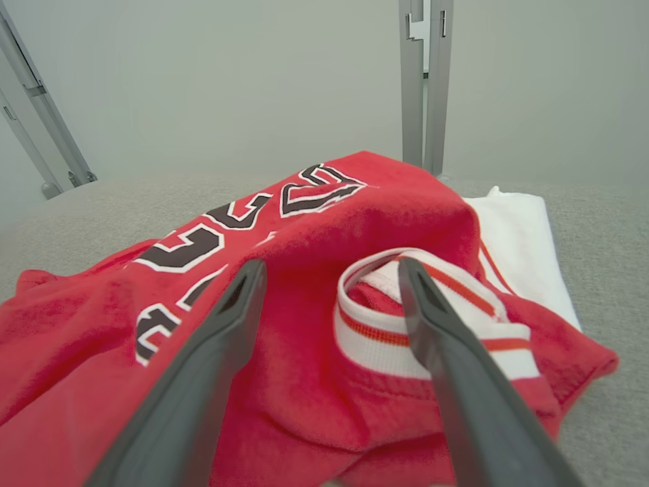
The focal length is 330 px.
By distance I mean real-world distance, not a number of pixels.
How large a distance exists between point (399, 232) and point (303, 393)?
75mm

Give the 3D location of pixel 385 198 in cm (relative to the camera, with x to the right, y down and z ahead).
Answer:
(2.5, -1.9, 14.0)

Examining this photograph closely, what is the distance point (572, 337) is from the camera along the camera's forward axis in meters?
0.128

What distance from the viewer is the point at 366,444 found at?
0.095 meters

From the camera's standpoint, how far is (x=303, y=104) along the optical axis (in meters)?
0.669

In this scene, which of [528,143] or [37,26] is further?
[37,26]

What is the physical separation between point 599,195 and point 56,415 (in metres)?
0.376

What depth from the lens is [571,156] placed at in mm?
542

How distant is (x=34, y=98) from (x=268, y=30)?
0.795m

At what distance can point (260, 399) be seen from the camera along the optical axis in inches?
4.01

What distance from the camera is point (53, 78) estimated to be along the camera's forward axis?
88.7 cm

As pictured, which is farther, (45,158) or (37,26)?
(45,158)

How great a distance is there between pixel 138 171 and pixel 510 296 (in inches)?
41.78

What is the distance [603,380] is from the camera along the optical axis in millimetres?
146

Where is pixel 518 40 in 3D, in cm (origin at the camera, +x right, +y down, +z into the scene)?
(28.6, -29.7, 48.3)

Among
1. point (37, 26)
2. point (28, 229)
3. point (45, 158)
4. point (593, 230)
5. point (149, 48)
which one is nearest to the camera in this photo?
point (593, 230)

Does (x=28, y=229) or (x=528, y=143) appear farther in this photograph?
(x=528, y=143)

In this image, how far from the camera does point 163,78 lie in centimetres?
75.6

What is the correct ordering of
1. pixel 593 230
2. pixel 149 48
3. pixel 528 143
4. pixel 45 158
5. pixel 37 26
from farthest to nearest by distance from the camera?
1. pixel 45 158
2. pixel 37 26
3. pixel 149 48
4. pixel 528 143
5. pixel 593 230

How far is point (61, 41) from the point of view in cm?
80.2

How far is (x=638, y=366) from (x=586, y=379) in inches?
2.17

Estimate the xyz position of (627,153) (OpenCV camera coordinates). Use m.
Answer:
(0.472, -0.140, 0.510)

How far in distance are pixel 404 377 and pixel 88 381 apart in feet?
0.366
